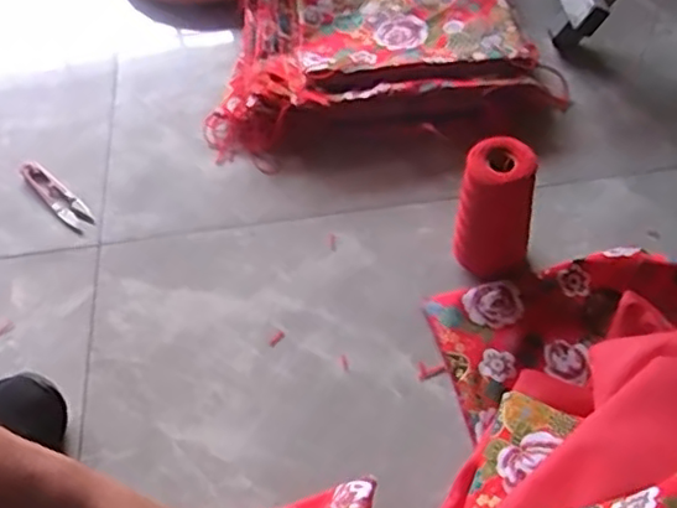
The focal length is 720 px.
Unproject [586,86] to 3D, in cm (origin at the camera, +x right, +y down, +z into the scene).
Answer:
(25.2, -17.0, 73.7)

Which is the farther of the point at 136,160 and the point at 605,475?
the point at 136,160

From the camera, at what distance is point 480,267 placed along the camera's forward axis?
587 millimetres

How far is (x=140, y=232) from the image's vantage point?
0.661 meters

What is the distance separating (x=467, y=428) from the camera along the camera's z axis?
0.526 m

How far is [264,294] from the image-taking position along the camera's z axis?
61.6 cm

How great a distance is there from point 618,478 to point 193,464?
0.299 metres

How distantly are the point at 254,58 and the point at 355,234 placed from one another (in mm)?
237

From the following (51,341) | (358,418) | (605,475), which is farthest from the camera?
(51,341)

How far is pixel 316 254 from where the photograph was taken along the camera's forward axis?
0.633 metres

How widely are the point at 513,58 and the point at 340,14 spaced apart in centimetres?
19.0

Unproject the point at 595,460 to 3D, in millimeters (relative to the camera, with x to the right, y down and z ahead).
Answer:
(153, 123, 421)

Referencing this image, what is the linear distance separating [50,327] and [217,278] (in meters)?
0.144

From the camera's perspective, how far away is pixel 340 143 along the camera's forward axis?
2.316 feet

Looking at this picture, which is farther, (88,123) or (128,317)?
(88,123)

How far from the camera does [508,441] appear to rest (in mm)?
469

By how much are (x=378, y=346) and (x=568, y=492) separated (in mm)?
199

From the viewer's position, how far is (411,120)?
678mm

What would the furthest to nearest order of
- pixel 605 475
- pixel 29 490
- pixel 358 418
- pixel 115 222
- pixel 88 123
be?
pixel 88 123 > pixel 115 222 > pixel 358 418 > pixel 605 475 > pixel 29 490

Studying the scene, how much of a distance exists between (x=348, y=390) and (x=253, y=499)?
0.355 ft

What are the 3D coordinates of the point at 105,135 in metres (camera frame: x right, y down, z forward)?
(-0.234, -0.119, 0.739)

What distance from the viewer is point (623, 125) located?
0.711m
